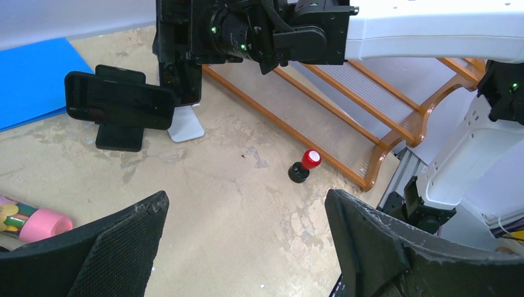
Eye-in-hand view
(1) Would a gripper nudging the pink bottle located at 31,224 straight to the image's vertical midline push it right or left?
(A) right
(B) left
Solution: A
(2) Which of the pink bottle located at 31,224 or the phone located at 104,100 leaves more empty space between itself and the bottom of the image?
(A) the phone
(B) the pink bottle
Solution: A
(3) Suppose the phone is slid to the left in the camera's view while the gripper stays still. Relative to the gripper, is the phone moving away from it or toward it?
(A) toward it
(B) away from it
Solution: B
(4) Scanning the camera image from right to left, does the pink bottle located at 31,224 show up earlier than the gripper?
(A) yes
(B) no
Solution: B
